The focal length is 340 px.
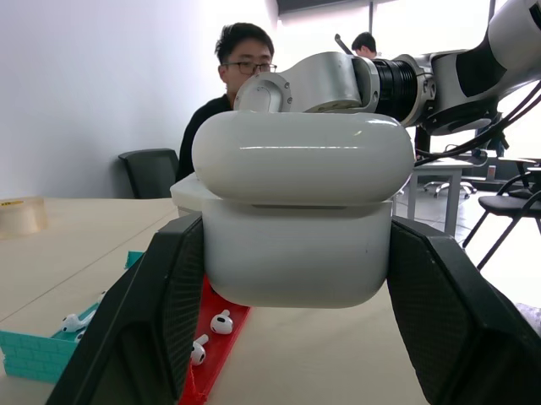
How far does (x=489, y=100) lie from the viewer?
28.1cm

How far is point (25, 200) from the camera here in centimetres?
62.2

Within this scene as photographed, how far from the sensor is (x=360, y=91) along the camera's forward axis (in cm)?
27.6

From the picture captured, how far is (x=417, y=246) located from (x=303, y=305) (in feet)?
0.11

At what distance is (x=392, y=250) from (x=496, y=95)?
0.27 metres

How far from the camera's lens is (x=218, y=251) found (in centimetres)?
8.7

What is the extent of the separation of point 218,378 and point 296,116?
0.753 ft

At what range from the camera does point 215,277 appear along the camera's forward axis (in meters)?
0.09

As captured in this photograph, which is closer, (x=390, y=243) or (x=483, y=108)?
(x=390, y=243)

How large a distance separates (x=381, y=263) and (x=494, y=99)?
0.904ft

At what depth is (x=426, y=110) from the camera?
0.30 m

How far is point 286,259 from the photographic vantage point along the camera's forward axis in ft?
0.27

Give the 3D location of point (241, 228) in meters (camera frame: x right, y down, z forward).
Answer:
(-0.007, 0.006, 0.085)

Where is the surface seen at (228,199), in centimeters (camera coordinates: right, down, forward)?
(-1.0, -0.1, 8.3)

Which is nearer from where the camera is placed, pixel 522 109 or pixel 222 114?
pixel 222 114

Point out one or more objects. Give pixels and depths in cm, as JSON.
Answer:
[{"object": "person", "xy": [244, 63], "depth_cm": 95.9}]

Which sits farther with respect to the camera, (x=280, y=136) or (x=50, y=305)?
(x=50, y=305)

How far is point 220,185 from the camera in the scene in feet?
0.26
